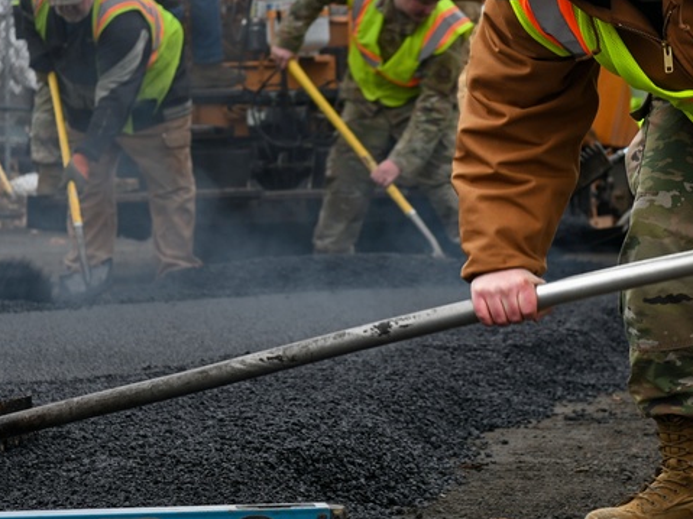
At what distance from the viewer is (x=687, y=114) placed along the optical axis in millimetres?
3198

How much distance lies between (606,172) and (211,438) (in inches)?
252

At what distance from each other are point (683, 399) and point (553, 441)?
131 cm

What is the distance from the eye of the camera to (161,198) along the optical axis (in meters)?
8.89

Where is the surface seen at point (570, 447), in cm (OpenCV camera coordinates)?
(64, 53, 459)

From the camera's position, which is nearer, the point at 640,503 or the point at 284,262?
the point at 640,503

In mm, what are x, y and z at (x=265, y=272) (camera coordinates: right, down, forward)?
(-413, 66, 8243)

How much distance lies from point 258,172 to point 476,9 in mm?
1897

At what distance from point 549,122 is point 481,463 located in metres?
1.39

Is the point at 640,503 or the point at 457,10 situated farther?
the point at 457,10

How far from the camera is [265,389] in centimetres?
465

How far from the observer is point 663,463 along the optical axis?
3.51 metres

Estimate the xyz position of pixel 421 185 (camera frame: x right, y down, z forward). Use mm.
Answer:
(413, -405, 8837)

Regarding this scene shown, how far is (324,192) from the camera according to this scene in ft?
30.9

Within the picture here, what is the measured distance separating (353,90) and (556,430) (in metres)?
4.35

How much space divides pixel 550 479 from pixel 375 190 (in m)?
5.14

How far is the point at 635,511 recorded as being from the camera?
136 inches

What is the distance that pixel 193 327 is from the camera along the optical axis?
21.0ft

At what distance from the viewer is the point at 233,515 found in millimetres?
2814

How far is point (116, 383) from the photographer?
4.91 meters

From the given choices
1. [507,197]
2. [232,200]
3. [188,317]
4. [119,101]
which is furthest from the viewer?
[232,200]

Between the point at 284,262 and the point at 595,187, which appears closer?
the point at 284,262

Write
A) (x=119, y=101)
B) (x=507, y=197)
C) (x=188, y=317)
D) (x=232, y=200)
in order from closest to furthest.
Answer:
1. (x=507, y=197)
2. (x=188, y=317)
3. (x=119, y=101)
4. (x=232, y=200)
